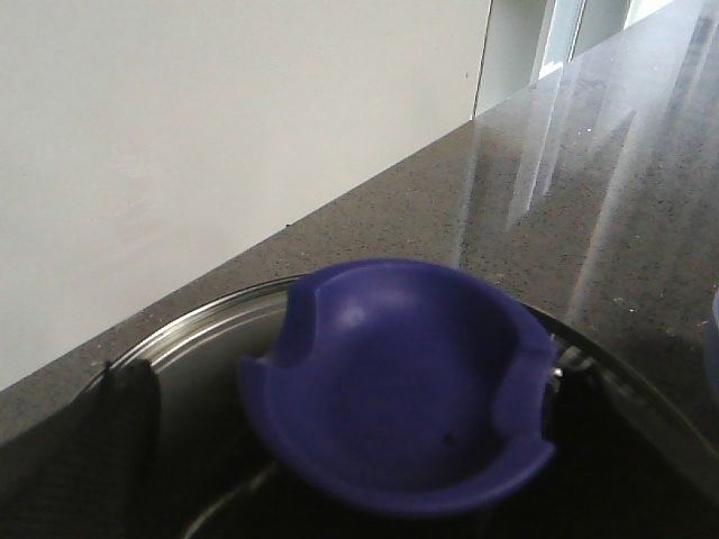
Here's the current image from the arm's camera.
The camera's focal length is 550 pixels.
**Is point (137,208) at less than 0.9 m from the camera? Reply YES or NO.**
YES.

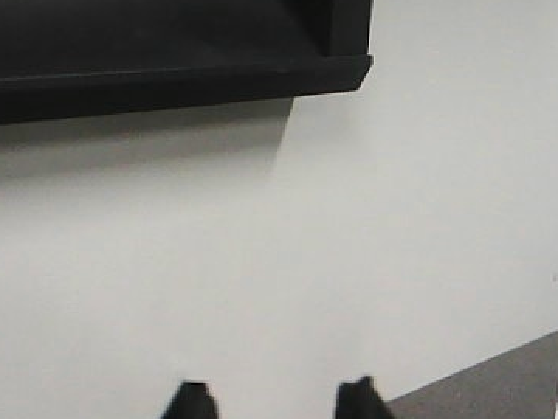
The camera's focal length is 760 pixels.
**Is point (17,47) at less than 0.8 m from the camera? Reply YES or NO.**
YES.

